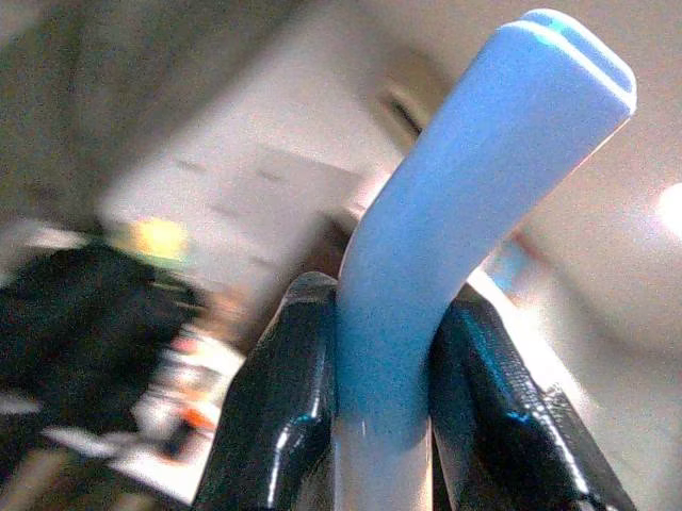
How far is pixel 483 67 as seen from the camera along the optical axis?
69 mm

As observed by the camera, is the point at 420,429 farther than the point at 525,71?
Yes

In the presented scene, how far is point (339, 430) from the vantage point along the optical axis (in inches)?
3.39

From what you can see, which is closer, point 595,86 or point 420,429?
point 595,86

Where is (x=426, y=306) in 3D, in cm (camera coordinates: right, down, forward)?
(1.5, 0.9, 7.4)

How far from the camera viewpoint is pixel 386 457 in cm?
8.7

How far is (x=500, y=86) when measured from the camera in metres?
0.066

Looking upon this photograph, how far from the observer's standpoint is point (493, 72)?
0.067 meters

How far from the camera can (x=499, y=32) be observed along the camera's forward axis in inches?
2.72

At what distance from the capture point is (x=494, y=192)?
0.069 m

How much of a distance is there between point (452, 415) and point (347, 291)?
2.7 cm

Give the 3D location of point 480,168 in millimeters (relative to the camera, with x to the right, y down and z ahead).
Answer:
(22, -13, 68)

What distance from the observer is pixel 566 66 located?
6.4cm

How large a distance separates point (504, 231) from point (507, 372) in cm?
2.3

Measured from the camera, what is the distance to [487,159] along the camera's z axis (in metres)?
0.068

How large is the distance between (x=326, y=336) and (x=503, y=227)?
1.36 inches

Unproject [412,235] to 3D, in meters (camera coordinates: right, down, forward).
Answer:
(0.012, -0.003, 0.072)

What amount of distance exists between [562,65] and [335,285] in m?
0.053
